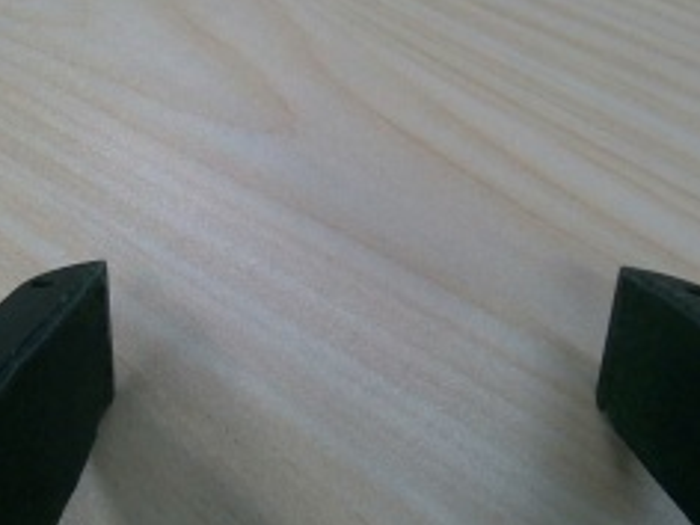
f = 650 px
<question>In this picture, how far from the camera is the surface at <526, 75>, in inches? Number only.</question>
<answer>5.5</answer>
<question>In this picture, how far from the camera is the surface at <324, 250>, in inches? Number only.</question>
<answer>4.6</answer>
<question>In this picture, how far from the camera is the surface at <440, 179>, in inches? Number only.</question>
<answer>4.9</answer>
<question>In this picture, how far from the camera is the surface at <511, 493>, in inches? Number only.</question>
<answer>3.9</answer>
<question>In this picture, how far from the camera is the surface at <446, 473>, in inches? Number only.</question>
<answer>3.9</answer>
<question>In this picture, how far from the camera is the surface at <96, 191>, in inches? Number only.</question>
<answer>4.6</answer>
